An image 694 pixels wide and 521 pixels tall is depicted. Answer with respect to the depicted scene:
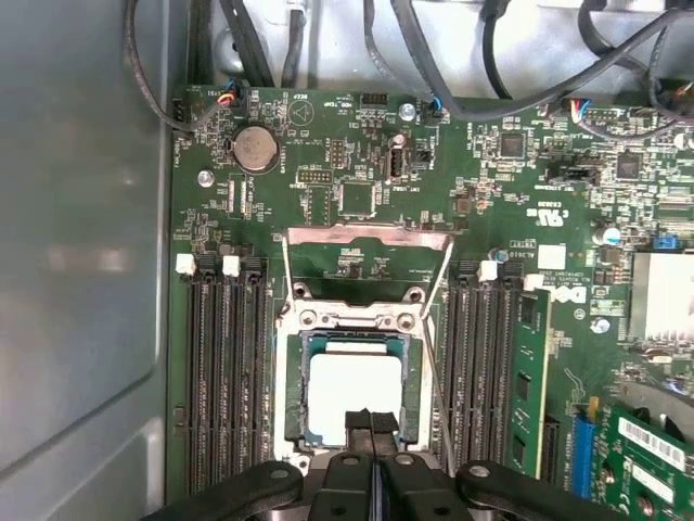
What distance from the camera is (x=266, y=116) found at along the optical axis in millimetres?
205

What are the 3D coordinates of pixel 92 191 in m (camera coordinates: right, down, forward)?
(-0.086, -0.025, 0.144)

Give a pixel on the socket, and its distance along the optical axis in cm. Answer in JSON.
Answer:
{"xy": [291, 382], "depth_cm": 21.0}

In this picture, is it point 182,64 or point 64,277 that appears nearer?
point 64,277

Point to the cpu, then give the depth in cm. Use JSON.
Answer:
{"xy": [352, 384], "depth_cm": 20.3}

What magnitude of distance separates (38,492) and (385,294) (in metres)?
0.15

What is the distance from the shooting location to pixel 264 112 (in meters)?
0.20

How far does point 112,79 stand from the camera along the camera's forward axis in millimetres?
153

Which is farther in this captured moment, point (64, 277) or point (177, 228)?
point (177, 228)

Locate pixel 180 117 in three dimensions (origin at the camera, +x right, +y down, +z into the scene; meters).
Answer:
(-0.076, -0.068, 0.196)

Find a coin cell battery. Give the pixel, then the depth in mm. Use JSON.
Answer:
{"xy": [257, 148], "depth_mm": 200}

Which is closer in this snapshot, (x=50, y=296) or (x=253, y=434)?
(x=50, y=296)

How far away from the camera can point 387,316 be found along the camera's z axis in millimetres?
203

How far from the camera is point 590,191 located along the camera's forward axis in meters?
0.21

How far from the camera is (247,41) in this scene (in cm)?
21.2

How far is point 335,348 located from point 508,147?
0.422ft

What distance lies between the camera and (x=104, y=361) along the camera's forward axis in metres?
0.16

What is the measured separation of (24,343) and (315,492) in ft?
0.29

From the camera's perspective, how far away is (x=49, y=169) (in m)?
0.12

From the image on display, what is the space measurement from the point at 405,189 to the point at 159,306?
129 millimetres

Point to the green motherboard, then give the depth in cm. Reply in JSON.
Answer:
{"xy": [488, 175], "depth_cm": 20.9}

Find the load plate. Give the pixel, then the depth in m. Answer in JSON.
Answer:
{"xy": [368, 234], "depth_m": 0.204}
